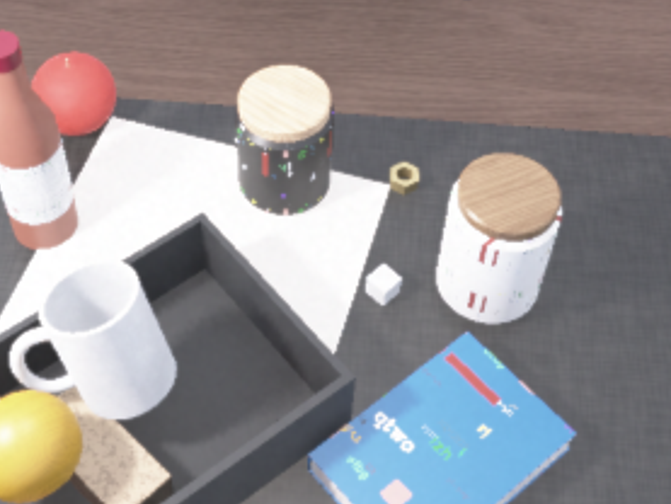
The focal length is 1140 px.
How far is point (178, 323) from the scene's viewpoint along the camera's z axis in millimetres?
985

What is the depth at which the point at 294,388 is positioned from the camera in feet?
3.129

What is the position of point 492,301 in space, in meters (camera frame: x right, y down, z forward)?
(0.130, 0.041, 0.970)

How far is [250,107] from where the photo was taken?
3.201 feet

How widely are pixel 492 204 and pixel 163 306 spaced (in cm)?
29.8

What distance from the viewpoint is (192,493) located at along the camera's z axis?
0.822m

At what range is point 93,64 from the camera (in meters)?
1.067

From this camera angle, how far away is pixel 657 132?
2.234 m

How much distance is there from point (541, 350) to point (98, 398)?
37.7cm

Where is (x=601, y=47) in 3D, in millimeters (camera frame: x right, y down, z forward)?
(547, -421, 2363)

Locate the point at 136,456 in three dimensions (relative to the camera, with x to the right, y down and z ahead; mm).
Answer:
(-150, 154, 870)

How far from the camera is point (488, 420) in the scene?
92.1 cm

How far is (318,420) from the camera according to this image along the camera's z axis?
889mm

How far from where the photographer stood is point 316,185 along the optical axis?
1033 mm

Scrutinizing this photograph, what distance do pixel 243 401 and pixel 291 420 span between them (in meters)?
0.098
